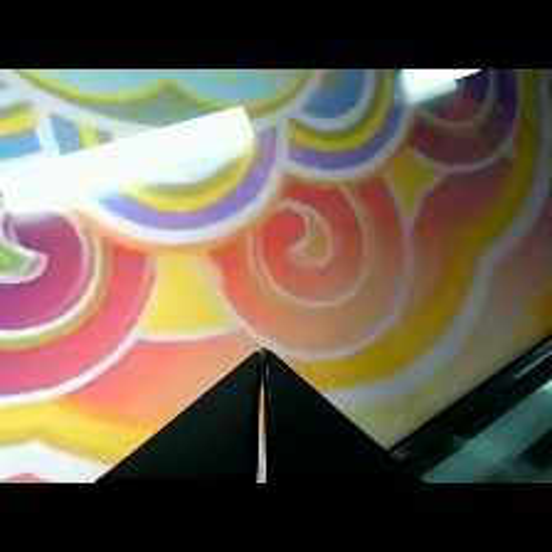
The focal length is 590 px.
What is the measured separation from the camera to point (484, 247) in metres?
0.542

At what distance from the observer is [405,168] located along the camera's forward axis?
1.668 feet

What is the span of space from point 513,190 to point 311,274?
0.782 ft

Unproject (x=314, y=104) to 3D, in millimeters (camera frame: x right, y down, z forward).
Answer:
(46, -145, 475)

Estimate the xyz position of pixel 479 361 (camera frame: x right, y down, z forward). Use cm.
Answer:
(20.0, 6.8, 53.3)

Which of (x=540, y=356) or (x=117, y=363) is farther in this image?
(x=540, y=356)

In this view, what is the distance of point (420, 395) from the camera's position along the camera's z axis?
507 millimetres

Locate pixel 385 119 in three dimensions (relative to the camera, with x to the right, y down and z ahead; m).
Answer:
(0.109, -0.142, 0.504)

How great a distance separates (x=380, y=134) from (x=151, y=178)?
205 millimetres

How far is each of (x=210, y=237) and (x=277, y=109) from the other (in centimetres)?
11.7

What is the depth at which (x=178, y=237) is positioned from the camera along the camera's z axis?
42.1 cm

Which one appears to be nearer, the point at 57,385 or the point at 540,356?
the point at 57,385

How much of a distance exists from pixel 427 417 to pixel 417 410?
13 mm

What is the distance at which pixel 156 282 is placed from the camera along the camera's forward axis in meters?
0.412

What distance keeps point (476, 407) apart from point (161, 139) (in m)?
0.356

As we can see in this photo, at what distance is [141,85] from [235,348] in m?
0.199

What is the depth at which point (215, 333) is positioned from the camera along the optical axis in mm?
428

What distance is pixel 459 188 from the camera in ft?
1.750

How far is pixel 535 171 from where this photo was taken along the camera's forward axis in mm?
578

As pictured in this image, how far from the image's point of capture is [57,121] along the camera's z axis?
39.0 cm
